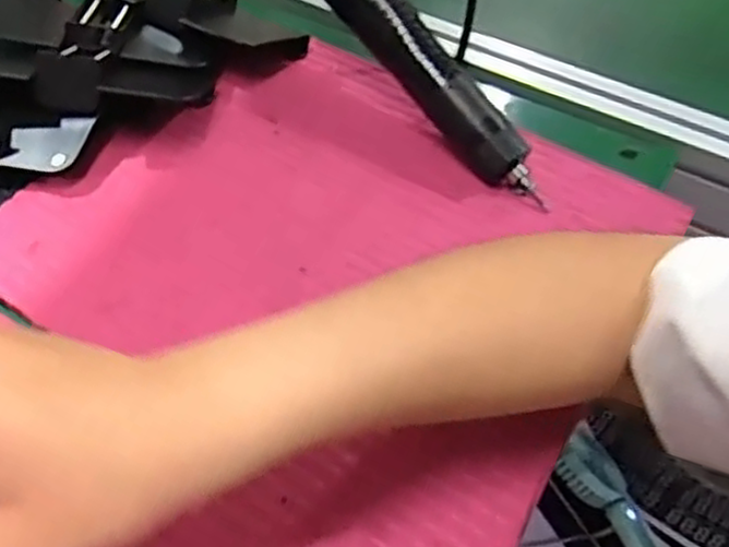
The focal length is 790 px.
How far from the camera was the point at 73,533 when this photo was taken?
0.681 feet

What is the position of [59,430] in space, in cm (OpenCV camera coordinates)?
(-8.4, 4.4, 20.9)

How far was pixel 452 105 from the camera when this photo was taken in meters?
0.487

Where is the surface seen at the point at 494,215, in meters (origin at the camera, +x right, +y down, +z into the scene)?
(0.073, -0.035, 0.480)

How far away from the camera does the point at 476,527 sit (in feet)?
1.183

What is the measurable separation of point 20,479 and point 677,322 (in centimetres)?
24.3

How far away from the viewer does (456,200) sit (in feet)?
1.586

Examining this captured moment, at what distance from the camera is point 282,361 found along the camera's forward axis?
0.269 metres

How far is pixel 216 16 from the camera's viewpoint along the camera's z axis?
1.712 ft

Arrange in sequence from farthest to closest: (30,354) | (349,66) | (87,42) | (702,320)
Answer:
(349,66) > (87,42) > (702,320) > (30,354)

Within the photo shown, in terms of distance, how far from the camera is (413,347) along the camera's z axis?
0.950 ft

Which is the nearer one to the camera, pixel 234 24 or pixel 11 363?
pixel 11 363

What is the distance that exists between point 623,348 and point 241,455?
0.563 feet

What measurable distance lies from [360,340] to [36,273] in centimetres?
21.8

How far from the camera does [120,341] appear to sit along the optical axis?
392mm

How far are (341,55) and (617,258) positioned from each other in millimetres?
279

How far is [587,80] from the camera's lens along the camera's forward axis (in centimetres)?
58.1

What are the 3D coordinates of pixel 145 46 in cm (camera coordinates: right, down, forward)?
(-14.4, -15.0, 49.3)

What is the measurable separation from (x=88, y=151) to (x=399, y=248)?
19.8 centimetres

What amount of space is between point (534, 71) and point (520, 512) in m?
0.333

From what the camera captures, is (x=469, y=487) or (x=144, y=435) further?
(x=469, y=487)

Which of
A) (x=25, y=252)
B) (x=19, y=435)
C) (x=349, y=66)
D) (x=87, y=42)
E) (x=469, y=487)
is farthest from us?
(x=349, y=66)

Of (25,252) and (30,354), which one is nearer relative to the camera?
(30,354)
